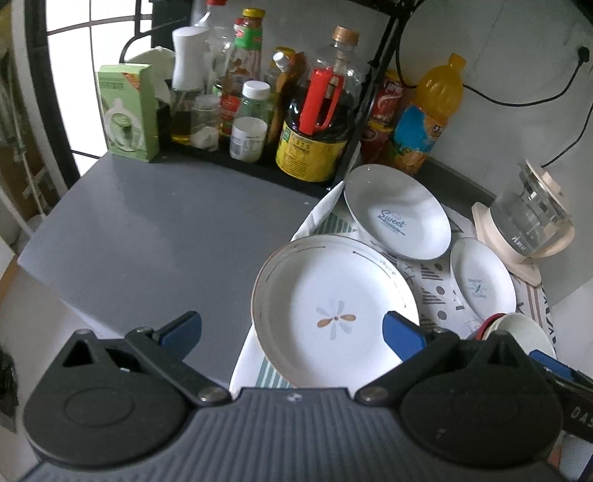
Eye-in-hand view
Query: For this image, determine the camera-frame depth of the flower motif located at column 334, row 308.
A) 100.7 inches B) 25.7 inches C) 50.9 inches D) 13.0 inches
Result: D)
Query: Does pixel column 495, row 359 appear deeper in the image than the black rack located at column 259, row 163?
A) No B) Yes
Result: A)
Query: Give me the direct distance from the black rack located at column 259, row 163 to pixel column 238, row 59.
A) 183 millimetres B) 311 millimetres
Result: A)
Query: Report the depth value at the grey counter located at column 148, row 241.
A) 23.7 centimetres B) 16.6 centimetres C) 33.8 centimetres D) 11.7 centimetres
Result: C)
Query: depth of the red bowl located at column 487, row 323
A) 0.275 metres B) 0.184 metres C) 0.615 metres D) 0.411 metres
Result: A)
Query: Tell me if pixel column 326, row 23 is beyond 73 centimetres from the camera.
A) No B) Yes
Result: A)
